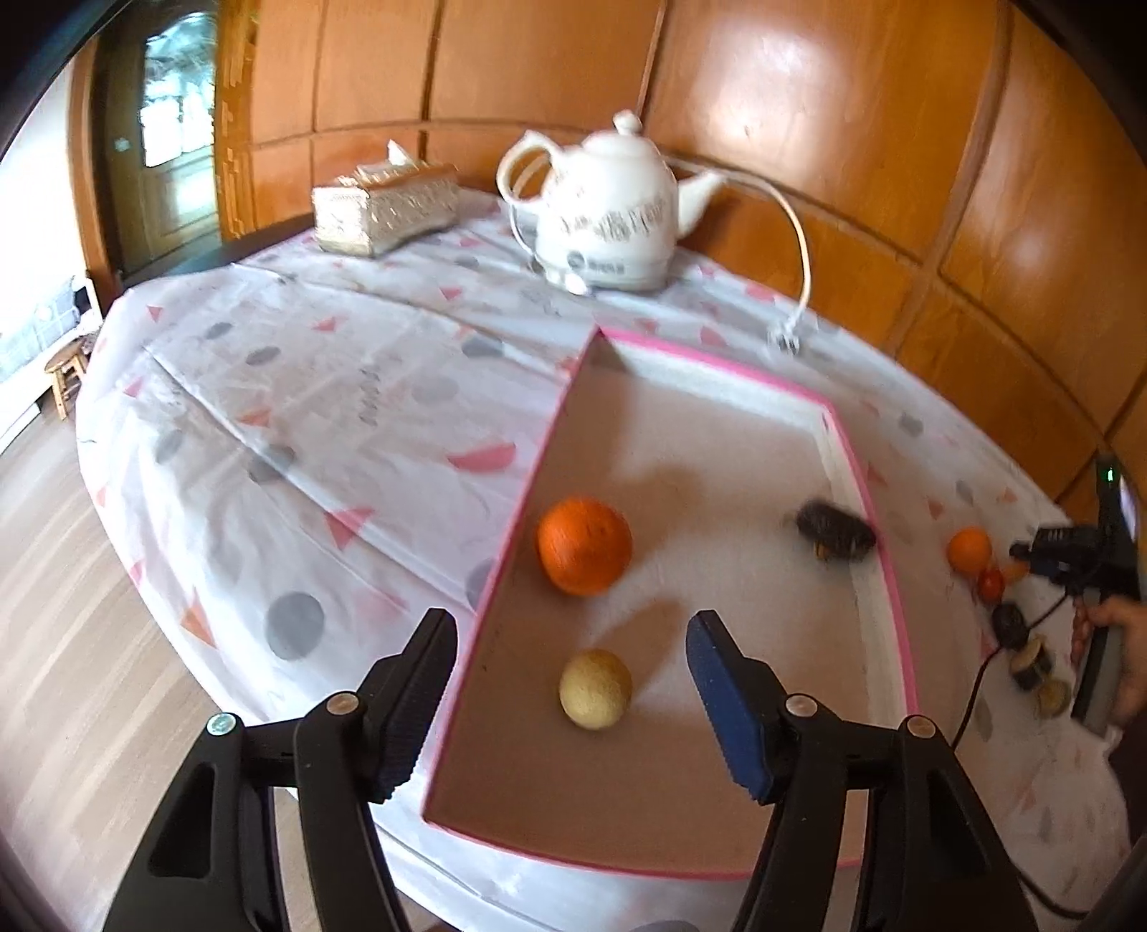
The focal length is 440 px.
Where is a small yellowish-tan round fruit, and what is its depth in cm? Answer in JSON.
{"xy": [595, 690], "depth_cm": 13.6}
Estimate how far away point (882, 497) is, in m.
0.274
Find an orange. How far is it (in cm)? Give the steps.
Pixel: (583, 538)
Edge pixels: (584, 498), (584, 595)
Apparent size = 595 - 498 = 97 px
Actual size ≈ 3.7 cm
Depth = focal length · actual size / apparent size = 440 · 3.7 / 97 = 16.8 cm
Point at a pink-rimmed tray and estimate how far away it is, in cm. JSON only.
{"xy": [702, 448], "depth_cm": 26.0}
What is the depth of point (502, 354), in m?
0.301
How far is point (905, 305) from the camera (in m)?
0.367
